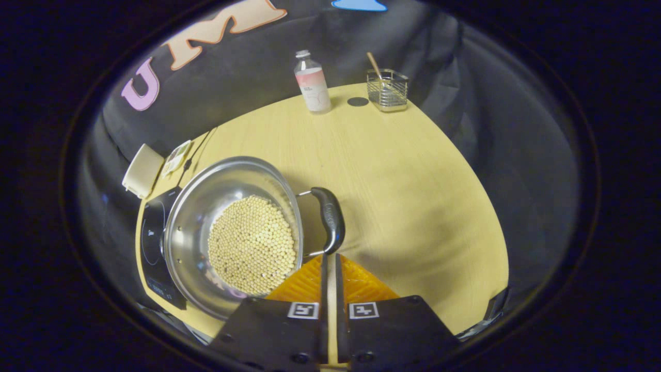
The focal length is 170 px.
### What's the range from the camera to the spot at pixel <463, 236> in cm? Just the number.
18

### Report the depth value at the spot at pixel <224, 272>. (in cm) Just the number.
20

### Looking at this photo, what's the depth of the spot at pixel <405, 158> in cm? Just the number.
26

